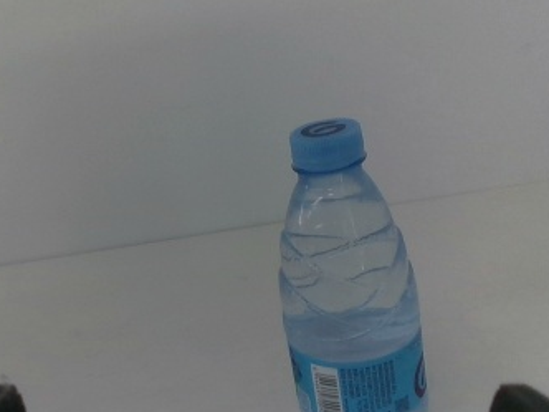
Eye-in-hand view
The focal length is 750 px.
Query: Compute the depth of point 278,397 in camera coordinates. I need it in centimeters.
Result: roughly 42.4 centimeters
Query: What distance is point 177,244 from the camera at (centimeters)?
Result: roughly 63.2 centimeters
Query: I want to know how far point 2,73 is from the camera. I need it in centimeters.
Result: roughly 59.8 centimeters
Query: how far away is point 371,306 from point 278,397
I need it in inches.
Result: roughly 4.6 inches
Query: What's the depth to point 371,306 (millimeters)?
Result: roughly 335 millimeters
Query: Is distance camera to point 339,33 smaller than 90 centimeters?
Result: yes
